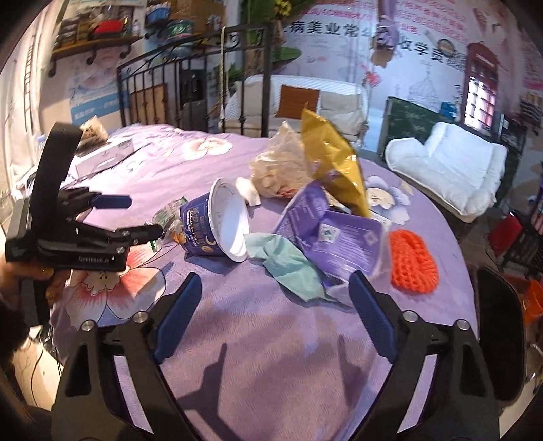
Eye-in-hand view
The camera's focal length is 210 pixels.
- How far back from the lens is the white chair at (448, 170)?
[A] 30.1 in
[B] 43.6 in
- B
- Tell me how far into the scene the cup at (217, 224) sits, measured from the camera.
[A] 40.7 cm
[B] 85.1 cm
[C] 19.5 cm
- C
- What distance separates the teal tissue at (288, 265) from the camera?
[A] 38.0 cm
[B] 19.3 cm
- B
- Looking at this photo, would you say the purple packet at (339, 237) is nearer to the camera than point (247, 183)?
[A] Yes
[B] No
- A
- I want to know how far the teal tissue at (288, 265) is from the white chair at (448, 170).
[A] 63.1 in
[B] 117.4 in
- A
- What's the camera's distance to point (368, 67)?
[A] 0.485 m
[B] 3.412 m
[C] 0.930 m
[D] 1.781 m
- D
